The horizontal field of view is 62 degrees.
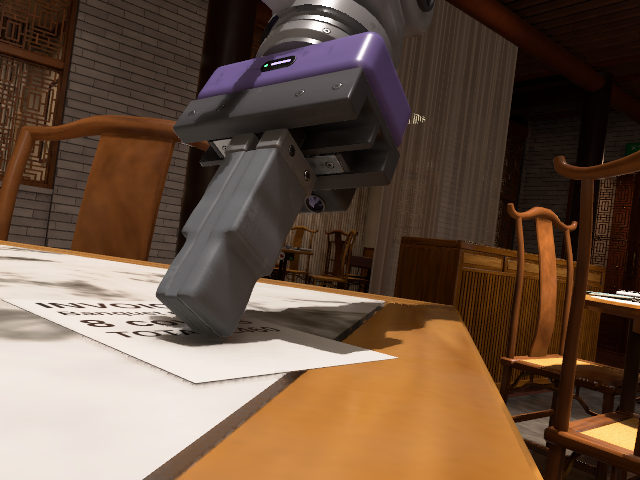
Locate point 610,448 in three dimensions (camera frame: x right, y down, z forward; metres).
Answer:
(0.618, 0.444, 1.142)

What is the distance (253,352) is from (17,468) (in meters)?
0.11

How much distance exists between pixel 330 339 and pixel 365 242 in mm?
9801

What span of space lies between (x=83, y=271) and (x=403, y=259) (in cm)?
307.1

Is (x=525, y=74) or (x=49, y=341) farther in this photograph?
(x=525, y=74)

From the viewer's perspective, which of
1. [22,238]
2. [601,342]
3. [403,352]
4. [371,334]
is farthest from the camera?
[601,342]

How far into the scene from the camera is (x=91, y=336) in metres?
0.18

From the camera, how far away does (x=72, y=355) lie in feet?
0.51

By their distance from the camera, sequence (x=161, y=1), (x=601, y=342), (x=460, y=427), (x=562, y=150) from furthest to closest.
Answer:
(x=562, y=150), (x=601, y=342), (x=161, y=1), (x=460, y=427)

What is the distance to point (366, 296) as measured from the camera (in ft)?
1.72

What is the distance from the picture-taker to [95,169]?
1012mm

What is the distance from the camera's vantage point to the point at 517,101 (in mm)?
6350

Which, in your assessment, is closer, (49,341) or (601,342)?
(49,341)

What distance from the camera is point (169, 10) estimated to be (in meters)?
4.22

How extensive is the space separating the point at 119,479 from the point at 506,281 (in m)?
3.55

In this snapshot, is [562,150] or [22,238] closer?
[22,238]

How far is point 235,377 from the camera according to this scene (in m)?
0.15

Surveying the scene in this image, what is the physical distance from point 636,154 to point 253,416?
4.004 ft

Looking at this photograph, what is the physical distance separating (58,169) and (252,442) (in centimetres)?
414.8

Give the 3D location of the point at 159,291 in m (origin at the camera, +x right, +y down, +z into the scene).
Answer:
(-0.057, 0.018, 0.192)

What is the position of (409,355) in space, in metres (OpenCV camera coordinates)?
(0.038, 0.049, 0.227)

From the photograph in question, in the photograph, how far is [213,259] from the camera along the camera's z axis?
0.19 meters

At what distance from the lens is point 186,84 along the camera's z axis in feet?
14.27
